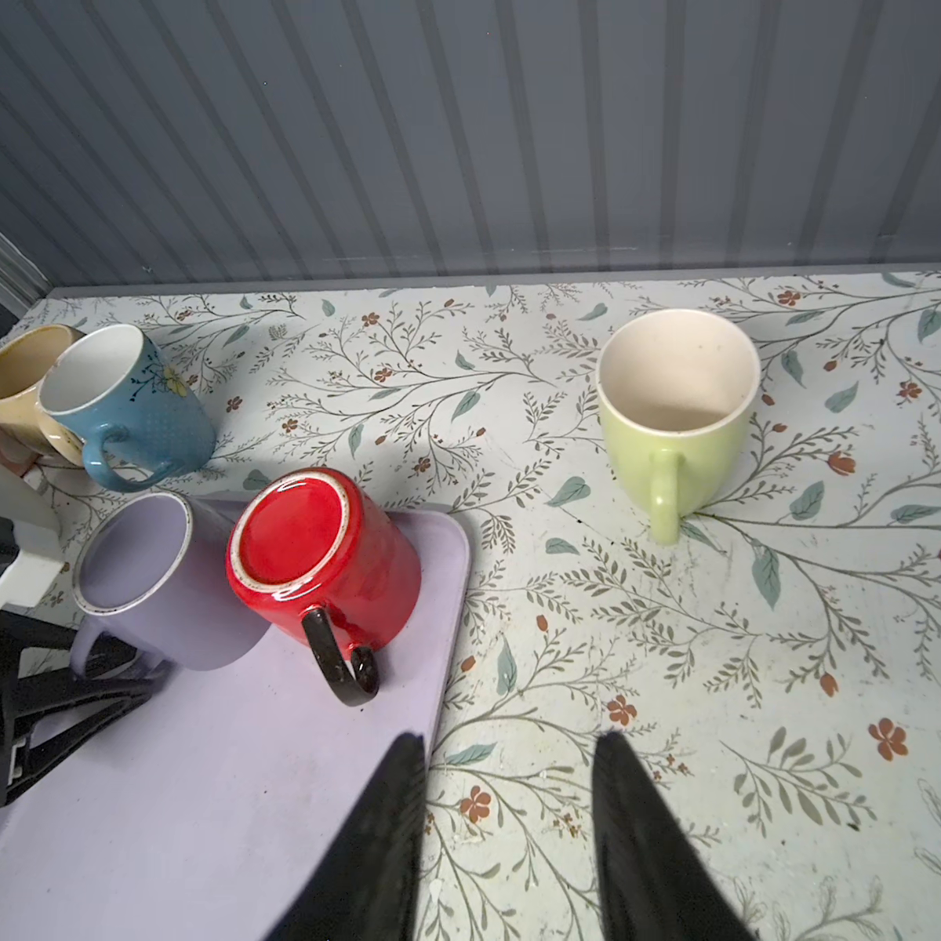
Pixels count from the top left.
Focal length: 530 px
the lavender tray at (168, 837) in-plane gripper correction:
7.5 inches left / 8.9 inches down
L/R of the lavender mug at (154, 593) w.r.t. gripper:
left
lateral correction for the red mug at (321, 563):
left
the red mug at (321, 563) forward distance from tips along the gripper's pointing direction:
6.3 inches
the lavender mug at (154, 593) forward separation from the jaw tips along the gripper's pointing direction:
6.7 inches
